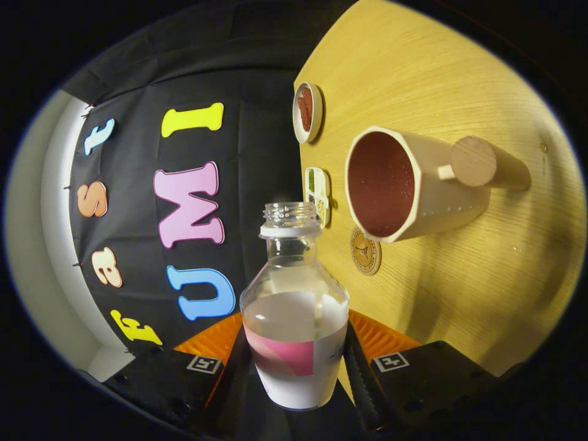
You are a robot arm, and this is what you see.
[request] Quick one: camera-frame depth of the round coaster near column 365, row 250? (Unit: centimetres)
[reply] 31.6 centimetres
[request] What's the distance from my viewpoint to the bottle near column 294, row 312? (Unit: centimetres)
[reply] 8.7 centimetres
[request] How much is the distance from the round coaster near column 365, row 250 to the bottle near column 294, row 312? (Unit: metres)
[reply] 0.258 metres
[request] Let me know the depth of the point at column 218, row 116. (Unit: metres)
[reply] 0.702 metres
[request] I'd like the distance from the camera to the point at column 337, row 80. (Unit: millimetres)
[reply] 333 millimetres
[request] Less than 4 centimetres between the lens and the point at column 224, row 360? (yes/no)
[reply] no
